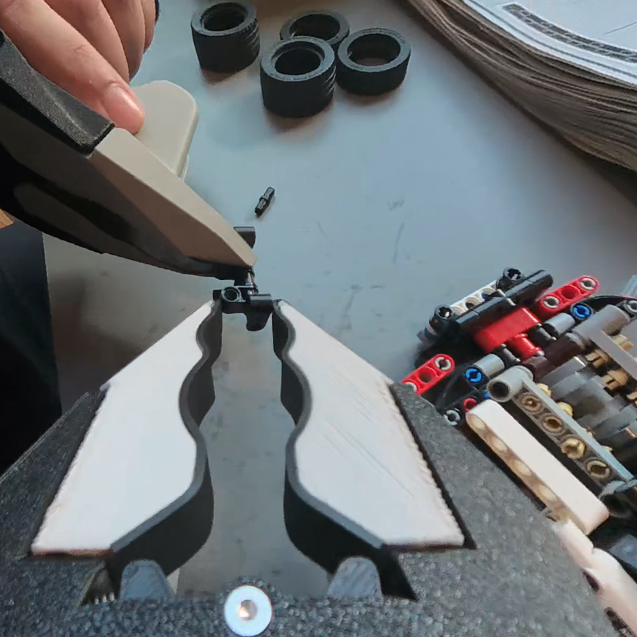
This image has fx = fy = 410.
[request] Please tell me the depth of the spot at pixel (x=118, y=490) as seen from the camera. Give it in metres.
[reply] around 0.064 m
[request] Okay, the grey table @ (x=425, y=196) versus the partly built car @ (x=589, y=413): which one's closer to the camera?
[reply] the partly built car
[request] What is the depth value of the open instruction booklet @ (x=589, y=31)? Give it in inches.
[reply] around 9.7 in
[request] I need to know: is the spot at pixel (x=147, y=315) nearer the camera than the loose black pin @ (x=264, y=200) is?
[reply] yes
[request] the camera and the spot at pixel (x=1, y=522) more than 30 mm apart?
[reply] yes
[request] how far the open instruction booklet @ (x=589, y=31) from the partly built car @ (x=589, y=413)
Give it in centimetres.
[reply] around 21.0 cm
